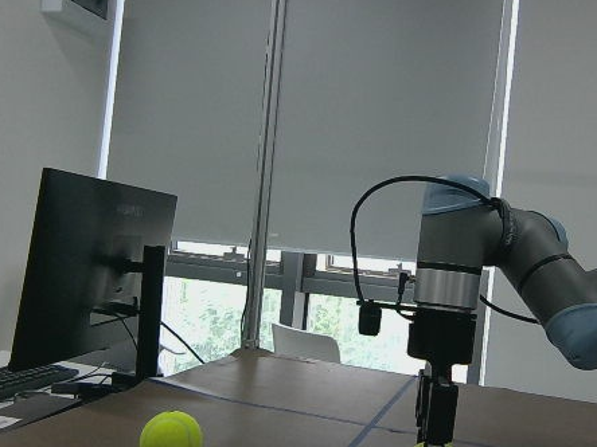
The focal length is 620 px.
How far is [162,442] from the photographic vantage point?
70.1cm

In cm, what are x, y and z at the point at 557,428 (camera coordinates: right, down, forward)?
(42.1, 33.5, 98.1)

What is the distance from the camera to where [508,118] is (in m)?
2.345

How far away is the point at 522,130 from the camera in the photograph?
2.329 meters

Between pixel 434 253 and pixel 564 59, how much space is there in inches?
76.14

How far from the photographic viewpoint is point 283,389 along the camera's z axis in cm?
109.9

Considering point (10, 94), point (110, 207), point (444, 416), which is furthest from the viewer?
point (10, 94)

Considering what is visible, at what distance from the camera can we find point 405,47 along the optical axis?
99.23 inches

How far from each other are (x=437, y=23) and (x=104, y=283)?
1.834 m

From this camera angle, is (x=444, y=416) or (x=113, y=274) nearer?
(x=444, y=416)

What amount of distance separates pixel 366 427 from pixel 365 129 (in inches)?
70.79

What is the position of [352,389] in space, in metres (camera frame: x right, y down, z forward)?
(0.100, 0.306, 1.135)

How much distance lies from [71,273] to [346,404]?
1.670 feet

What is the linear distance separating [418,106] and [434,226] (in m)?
1.911

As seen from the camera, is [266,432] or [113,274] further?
[113,274]

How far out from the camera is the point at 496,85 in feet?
7.852

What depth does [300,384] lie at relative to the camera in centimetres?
113.9

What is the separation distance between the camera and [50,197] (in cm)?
99.9

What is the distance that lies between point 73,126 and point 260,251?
5.296ft

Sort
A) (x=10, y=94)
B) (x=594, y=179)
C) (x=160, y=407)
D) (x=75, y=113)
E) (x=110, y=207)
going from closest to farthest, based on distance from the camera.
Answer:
(x=160, y=407)
(x=110, y=207)
(x=594, y=179)
(x=10, y=94)
(x=75, y=113)

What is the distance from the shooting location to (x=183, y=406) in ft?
3.150

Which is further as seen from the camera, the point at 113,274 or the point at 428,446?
the point at 113,274

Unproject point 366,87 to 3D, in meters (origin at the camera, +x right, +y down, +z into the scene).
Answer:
(0.281, -0.560, 2.569)
